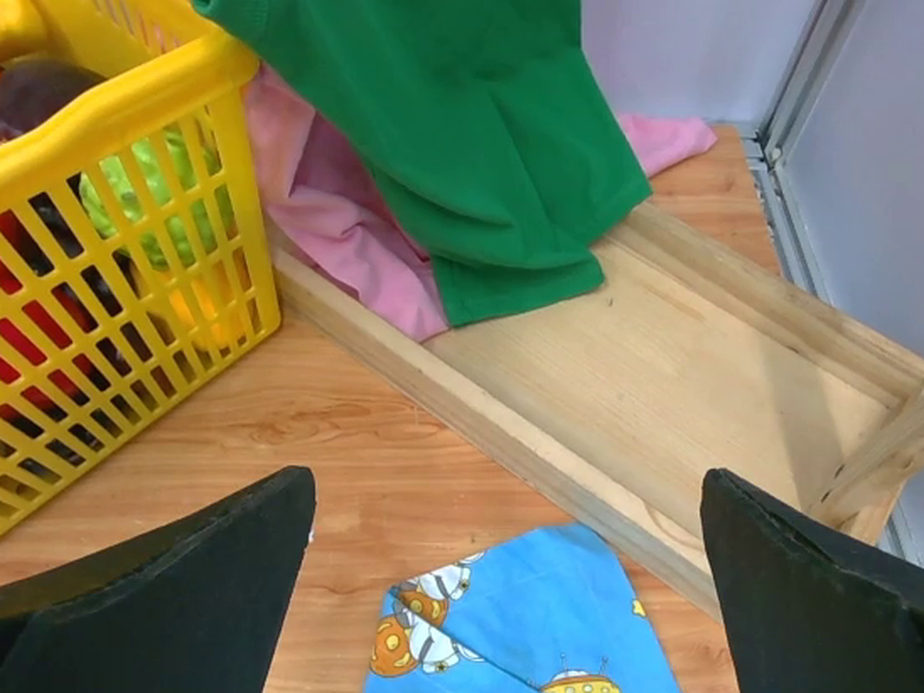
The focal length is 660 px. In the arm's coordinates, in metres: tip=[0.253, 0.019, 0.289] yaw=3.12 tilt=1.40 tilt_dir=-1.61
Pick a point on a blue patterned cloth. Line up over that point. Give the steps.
Blue patterned cloth: at (521, 687)
Where the gripper would land: (481, 671)
Gap right in the picture ≈ 0.024 m
Gap up in the picture ≈ -0.008 m
Picture right, in the arm's axes = (cos(yaw), sin(yaw)) = (cos(3.12), sin(3.12)) = (-1.000, 0.022)
Picture up, in the arm's axes = (-sin(yaw), cos(yaw)) = (-0.022, -1.000)
Move = gap right × picture right + gap up × picture up = 0.024 × (-1.000, 0.022) + (-0.008) × (-0.022, -1.000) = (-0.024, 0.009) m
Goal = tip + move = (0.253, 0.019) + (-0.024, 0.009) = (0.229, 0.028) m
Length of the move = √((-0.024)² + 0.009²) = 0.026 m
Lined up to begin with (within 0.02 m)? 0.026 ≥ 0.02, so no
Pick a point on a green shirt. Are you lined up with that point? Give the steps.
Green shirt: at (467, 102)
Where the gripper would land: (481, 671)
Gap right in the picture ≈ -0.026 m
Gap up in the picture ≈ 0.368 m
Picture right, in the arm's axes = (cos(yaw), sin(yaw)) = (cos(3.12), sin(3.12)) = (-1.000, 0.022)
Picture up, in the arm's axes = (-sin(yaw), cos(yaw)) = (-0.022, -1.000)
Move = gap right × picture right + gap up × picture up = -0.026 × (-1.000, 0.022) + 0.368 × (-0.022, -1.000) = (0.018, -0.369) m
Goal = tip + move = (0.253, 0.019) + (0.018, -0.369) = (0.271, -0.350) m
Length of the move = √(0.018² + (-0.369)²) = 0.369 m
Lined up (within 0.02 m)? 0.369 ≥ 0.02, so no
